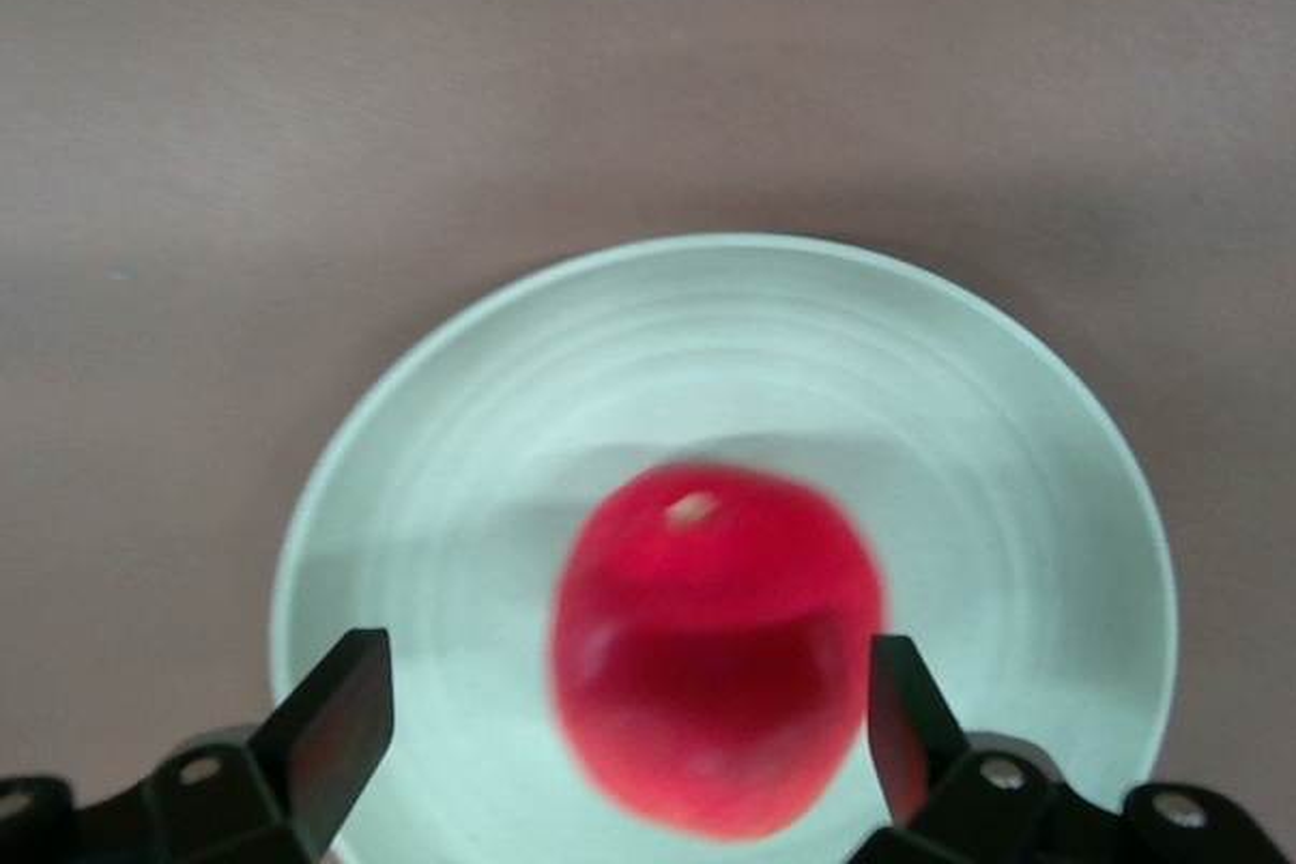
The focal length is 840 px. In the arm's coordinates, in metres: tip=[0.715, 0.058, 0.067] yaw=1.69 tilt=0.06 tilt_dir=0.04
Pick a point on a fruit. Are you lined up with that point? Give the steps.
Fruit: at (718, 605)
Where the gripper would land: (646, 583)
Error right in the image ≈ 0.017 m
Error up in the image ≈ -0.004 m
Image right, in the arm's axes = (cos(yaw), sin(yaw)) = (cos(1.69), sin(1.69)) = (-0.119, 0.993)
Image up, in the arm's axes = (-sin(yaw), cos(yaw)) = (-0.993, -0.119)
Move = error right × image right + error up × image up = 0.017 × (-0.119, 0.993) + (-0.004) × (-0.993, -0.119) = (0.002, 0.017) m
Target = tip + move = (0.715, 0.058) + (0.002, 0.017) = (0.717, 0.075) m
Distance to move = √(0.002² + 0.017²) = 0.017 m
Lined up (within 0.02 m)? 0.017 < 0.02, so yes
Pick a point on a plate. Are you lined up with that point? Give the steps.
Plate: at (828, 364)
Where the gripper would land: (646, 583)
Error right in the image ≈ 0.046 m
Error up in the image ≈ 0.046 m
Image right, in the arm's axes = (cos(yaw), sin(yaw)) = (cos(1.69), sin(1.69)) = (-0.119, 0.993)
Image up, in the arm's axes = (-sin(yaw), cos(yaw)) = (-0.993, -0.119)
Move = error right × image right + error up × image up = 0.046 × (-0.119, 0.993) + 0.046 × (-0.993, -0.119) = (-0.051, 0.040) m
Target = tip + move = (0.715, 0.058) + (-0.051, 0.040) = (0.664, 0.098) m
Distance to move = √((-0.051)² + 0.040²) = 0.065 m
Lined up (within 0.02 m)? 0.065 ≥ 0.02, so no
